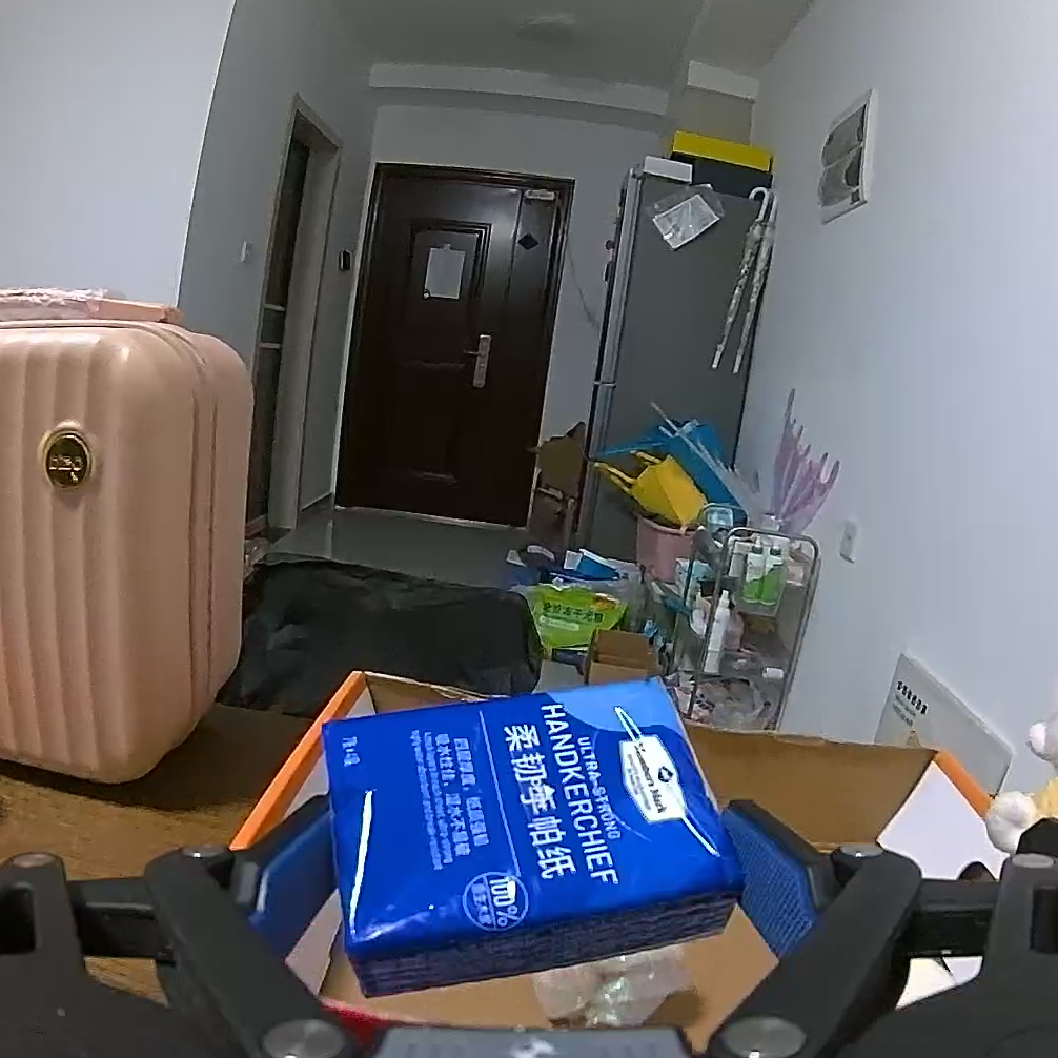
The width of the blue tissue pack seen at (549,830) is 7 centimetres.
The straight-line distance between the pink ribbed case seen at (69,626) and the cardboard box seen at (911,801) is 45 centimetres.
